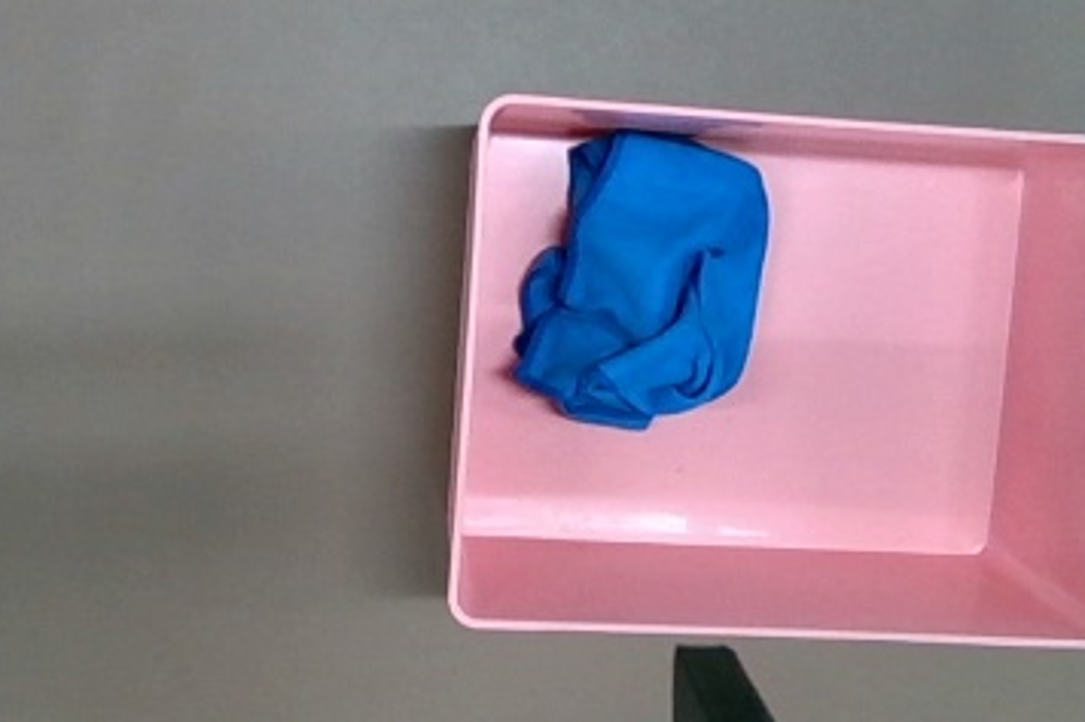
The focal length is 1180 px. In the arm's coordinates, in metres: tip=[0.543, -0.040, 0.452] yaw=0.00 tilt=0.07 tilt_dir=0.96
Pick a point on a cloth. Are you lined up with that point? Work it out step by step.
Cloth: at (635, 312)
Where the gripper would land: (339, 305)
Error right in the image ≈ 0.146 m
Error up in the image ≈ -0.001 m
Image right, in the arm's axes = (cos(yaw), sin(yaw)) = (cos(0.00), sin(0.00)) = (1.000, 0.000)
Image up, in the arm's axes = (-sin(yaw), cos(yaw)) = (0.000, 1.000)
Move = error right × image right + error up × image up = 0.146 × (1.000, 0.000) + (-0.001) × (0.000, 1.000) = (0.146, -0.001) m
New position = tip + move = (0.543, -0.040) + (0.146, -0.001) = (0.689, -0.041) m
Length of the move = √(0.146² + (-0.001)²) = 0.146 m
Lined up (within 0.02 m)? 0.146 ≥ 0.02, so no
